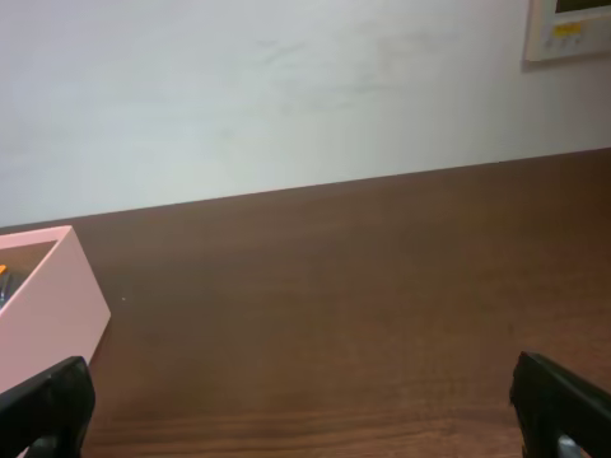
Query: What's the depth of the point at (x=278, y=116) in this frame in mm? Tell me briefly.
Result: Depth: 584mm.
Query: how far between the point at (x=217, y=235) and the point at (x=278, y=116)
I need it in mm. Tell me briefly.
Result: Around 193mm, point to point.
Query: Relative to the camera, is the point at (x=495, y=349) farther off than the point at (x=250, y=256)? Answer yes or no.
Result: No
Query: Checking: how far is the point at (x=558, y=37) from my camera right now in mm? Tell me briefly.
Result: The point at (x=558, y=37) sits about 555mm away.
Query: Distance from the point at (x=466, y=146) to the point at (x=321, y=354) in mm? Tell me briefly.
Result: About 432mm, straight-line.
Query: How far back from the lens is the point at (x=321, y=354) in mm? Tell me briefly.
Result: Looks like 336mm.
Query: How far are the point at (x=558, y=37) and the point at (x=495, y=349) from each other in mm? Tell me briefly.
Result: My estimate is 460mm.
